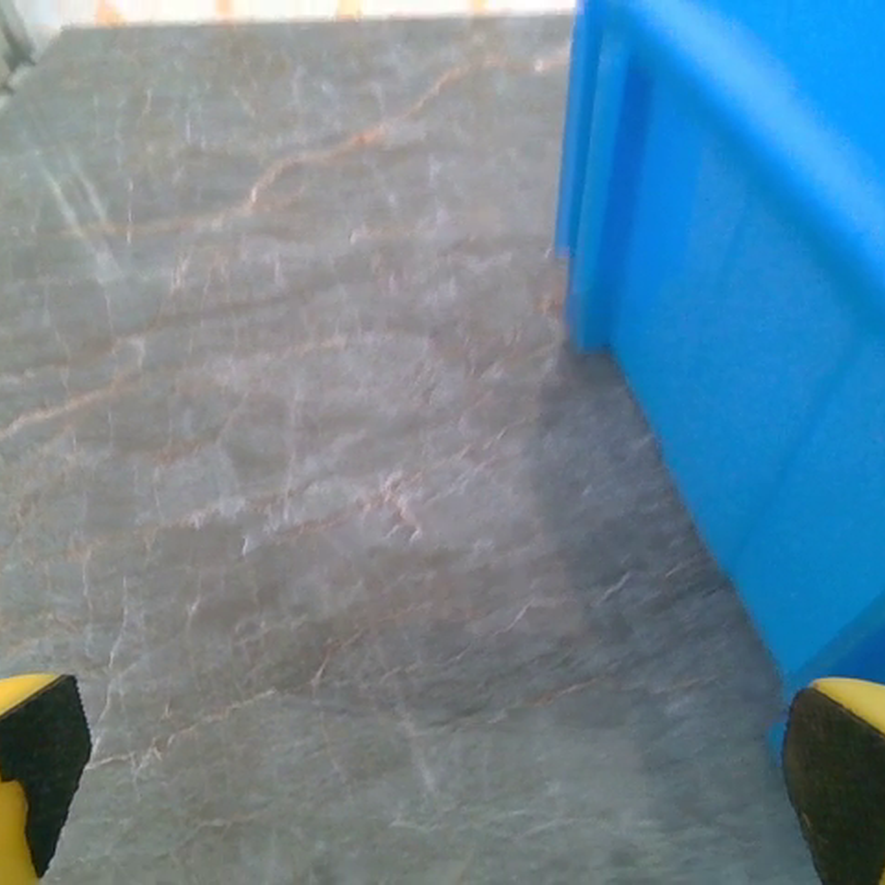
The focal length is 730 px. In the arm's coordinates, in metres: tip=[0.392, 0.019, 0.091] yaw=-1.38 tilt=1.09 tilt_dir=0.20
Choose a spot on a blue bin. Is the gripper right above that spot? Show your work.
Blue bin: pixel (802, 299)
Where the gripper would land: (451, 824)
Offset right in the image: about 0.064 m
Offset up in the image: about 0.065 m
Image right, in the arm's axes = (cos(yaw), sin(yaw)) = (cos(-1.38), sin(-1.38)) = (0.190, -0.982)
Image up, in the arm's axes = (-sin(yaw), cos(yaw)) = (0.982, 0.190)
Move = offset right * image right + offset up * image up = 0.064 * (0.190, -0.982) + 0.065 * (0.982, 0.190) = (0.076, -0.050) m
New position = tip + move = (0.392, 0.019) + (0.076, -0.050) = (0.468, -0.031) m
Length of the move = sqrt(0.076^2 + (-0.050)^2) = 0.091 m
Lined up (within 0.02 m)? 0.091 >= 0.02, so no
